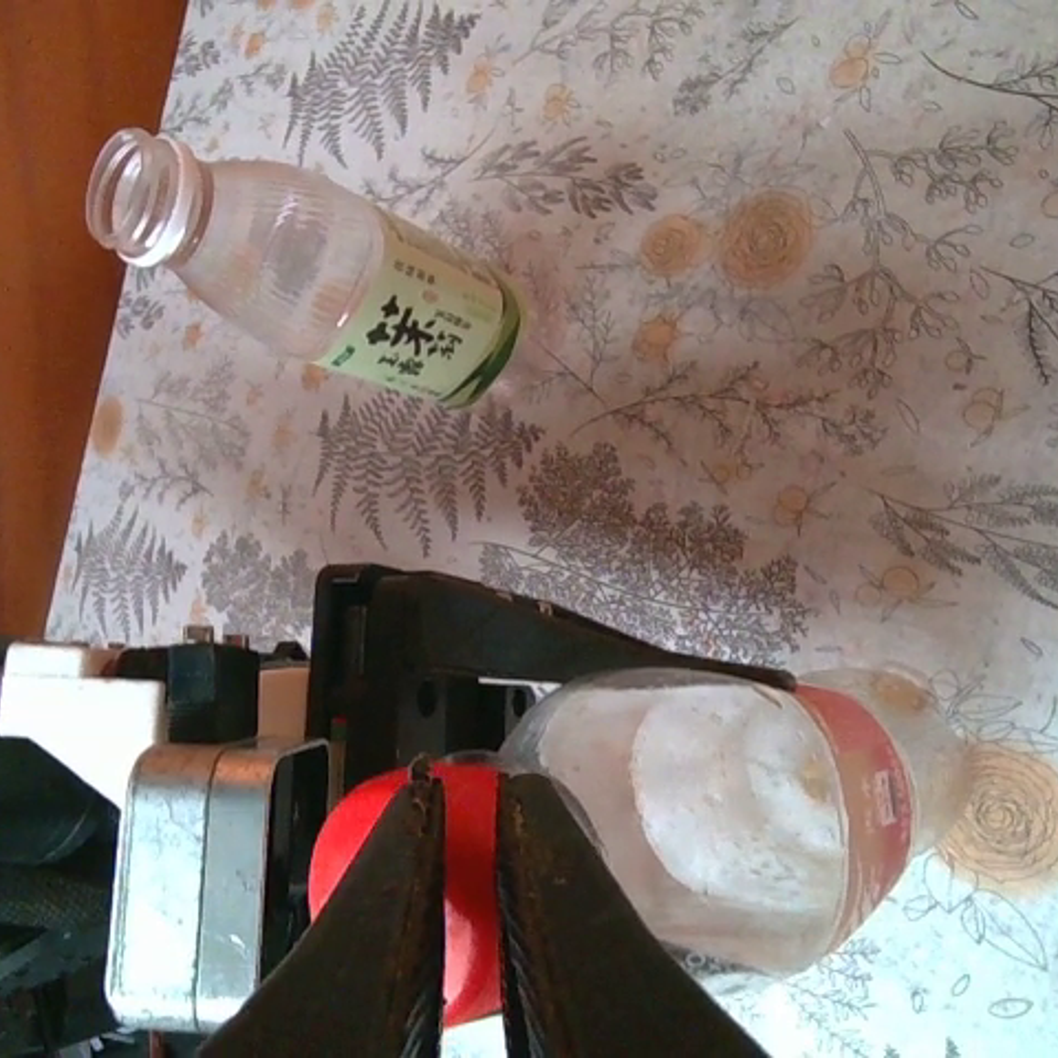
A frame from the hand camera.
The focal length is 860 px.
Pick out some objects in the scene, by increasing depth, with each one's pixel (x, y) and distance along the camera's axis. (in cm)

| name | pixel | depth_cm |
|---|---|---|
| clear bottle | [746, 825] | 15.3 |
| clear bottle | [303, 263] | 29.2 |

